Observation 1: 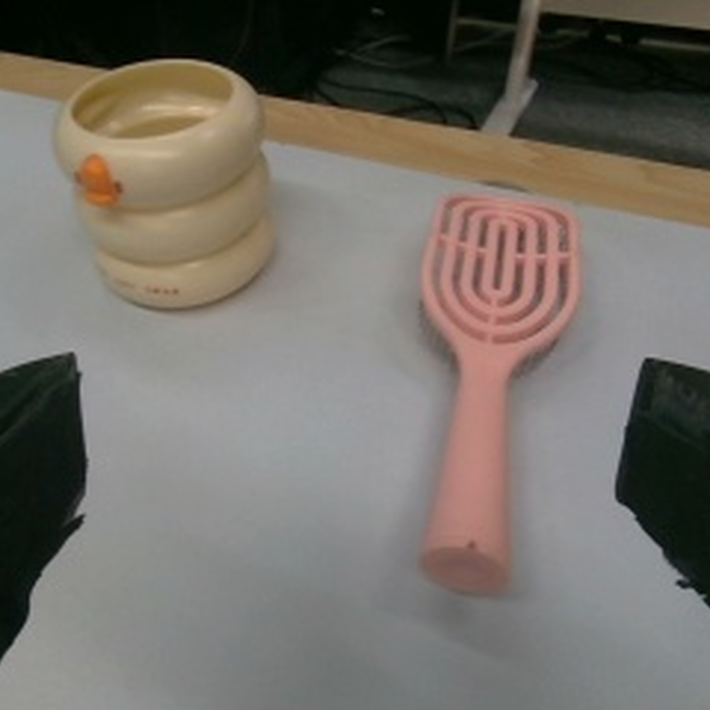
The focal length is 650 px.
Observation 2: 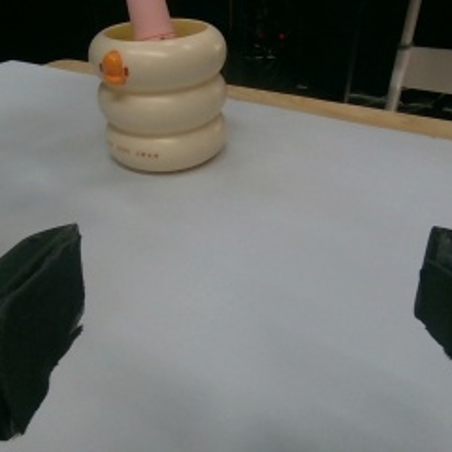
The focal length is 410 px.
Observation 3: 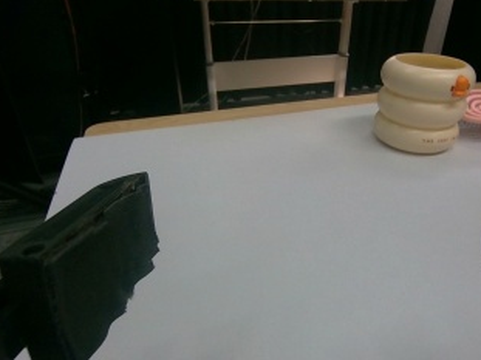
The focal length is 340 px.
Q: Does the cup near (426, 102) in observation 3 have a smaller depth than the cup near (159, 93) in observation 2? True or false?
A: False
